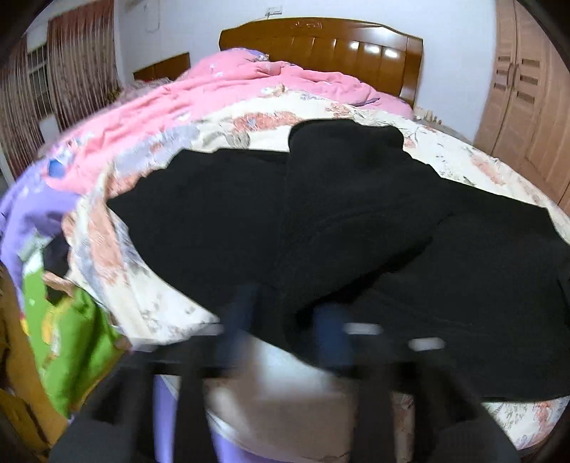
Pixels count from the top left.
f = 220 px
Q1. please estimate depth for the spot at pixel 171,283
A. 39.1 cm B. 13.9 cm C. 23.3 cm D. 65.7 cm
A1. B.

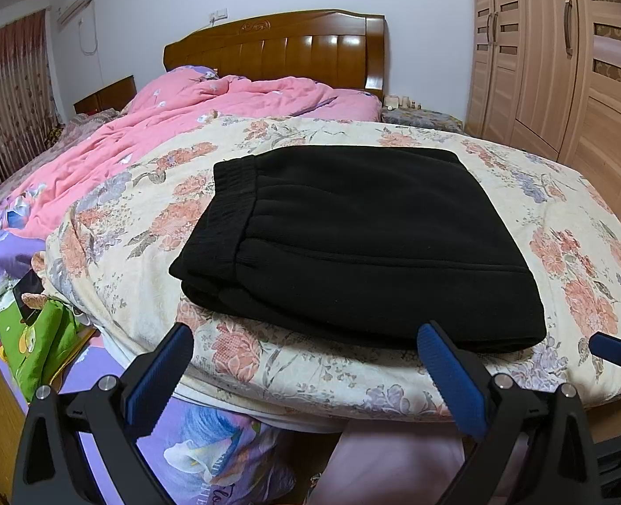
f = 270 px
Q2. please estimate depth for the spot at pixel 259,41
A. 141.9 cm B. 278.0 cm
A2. A.

